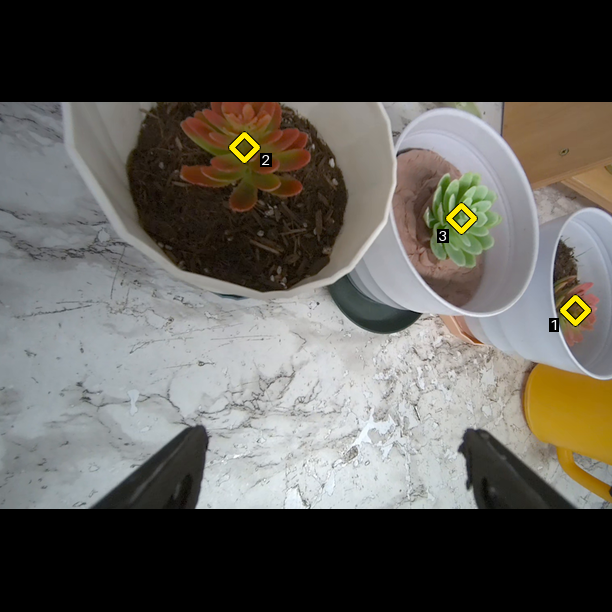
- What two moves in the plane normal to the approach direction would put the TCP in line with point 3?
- Right by 8 cm / up by 4 cm.
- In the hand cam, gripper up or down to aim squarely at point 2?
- Up.
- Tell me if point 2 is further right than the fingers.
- Nope.
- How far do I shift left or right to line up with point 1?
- Right by 21 cm.
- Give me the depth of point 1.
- 23 cm.
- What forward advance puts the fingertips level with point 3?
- 12 cm.
